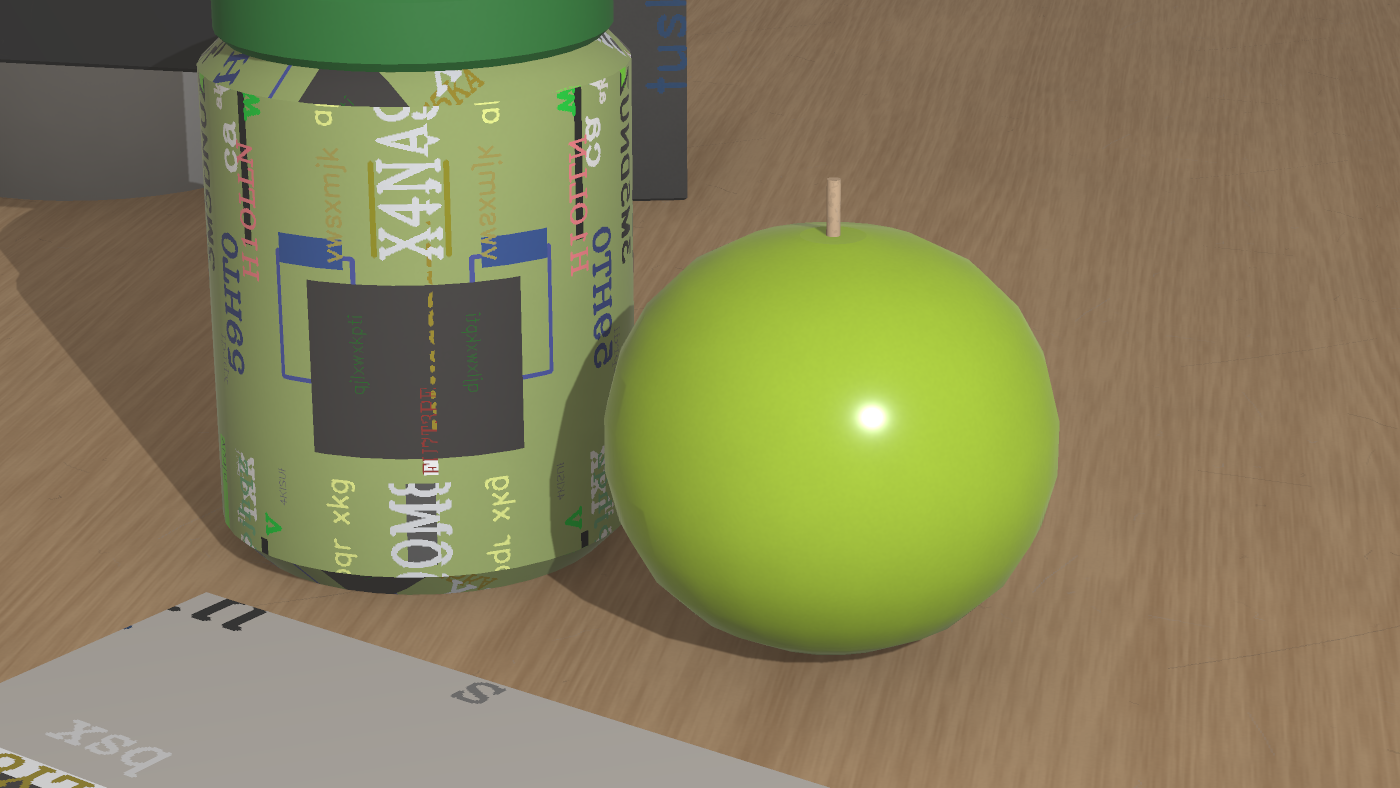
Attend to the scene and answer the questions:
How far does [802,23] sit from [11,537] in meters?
0.53

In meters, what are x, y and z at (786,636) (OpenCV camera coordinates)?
(0.015, 0.042, 0.518)

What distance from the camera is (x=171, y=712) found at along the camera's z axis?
42.3 cm

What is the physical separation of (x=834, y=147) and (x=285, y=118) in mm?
376

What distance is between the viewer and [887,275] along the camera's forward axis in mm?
510

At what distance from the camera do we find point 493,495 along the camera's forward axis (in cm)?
55.5

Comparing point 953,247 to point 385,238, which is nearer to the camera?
point 385,238

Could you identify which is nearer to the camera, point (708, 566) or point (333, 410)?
point (708, 566)

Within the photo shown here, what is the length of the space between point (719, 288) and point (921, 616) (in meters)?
0.07

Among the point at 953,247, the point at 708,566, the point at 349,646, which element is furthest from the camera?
the point at 953,247

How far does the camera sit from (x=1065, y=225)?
31.84 inches

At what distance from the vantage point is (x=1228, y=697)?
52.0 cm

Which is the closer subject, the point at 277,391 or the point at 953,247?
the point at 277,391

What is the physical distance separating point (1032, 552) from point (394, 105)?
0.16 metres

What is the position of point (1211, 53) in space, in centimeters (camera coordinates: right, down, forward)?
(17.4, -11.6, 101.3)

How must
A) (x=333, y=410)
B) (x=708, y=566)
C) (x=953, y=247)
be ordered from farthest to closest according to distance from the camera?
(x=953, y=247)
(x=333, y=410)
(x=708, y=566)

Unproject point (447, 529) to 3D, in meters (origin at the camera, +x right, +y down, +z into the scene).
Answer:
(-0.047, 0.025, 0.554)

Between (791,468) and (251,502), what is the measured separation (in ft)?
0.41

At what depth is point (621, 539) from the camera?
1.940 feet

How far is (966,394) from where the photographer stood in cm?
50.3

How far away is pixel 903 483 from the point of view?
49.8 centimetres

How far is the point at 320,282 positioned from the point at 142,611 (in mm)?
72

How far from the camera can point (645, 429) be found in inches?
20.18
